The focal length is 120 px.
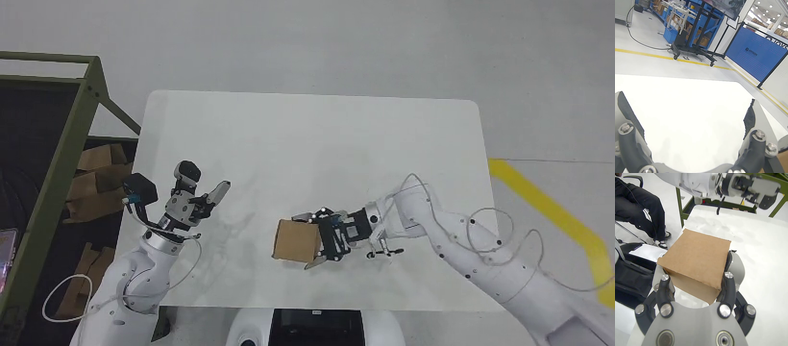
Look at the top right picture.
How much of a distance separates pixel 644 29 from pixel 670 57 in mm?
1286

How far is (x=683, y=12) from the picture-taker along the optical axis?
93.01 inches

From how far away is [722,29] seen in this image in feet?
11.122

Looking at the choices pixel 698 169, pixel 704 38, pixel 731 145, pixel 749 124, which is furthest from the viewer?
pixel 704 38

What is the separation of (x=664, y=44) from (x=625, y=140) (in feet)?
9.475

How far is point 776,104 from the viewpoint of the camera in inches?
111.89

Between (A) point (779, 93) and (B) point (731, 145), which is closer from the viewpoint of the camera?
(B) point (731, 145)

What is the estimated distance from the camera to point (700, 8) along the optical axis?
2.278 metres

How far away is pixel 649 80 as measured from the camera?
426 millimetres

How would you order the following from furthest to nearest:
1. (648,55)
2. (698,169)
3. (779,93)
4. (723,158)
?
(779,93) → (648,55) → (723,158) → (698,169)

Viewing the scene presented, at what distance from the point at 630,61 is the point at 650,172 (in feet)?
5.901

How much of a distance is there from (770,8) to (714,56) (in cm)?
421.0

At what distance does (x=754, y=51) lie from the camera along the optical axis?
3.384 m

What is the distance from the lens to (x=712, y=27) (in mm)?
3143

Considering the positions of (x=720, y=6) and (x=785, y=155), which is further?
(x=720, y=6)

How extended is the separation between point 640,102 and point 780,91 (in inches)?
129.83

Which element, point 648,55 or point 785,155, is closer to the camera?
point 785,155

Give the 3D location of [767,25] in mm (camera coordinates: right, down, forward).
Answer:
(3032, -2813, 5764)

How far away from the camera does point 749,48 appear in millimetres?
3478

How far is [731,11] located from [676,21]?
4.644 ft

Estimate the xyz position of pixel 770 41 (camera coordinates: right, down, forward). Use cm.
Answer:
(171.0, -111.3, 308.4)

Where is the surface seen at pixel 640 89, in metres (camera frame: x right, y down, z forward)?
(-0.196, 0.009, 0.370)

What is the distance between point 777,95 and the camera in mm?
2957
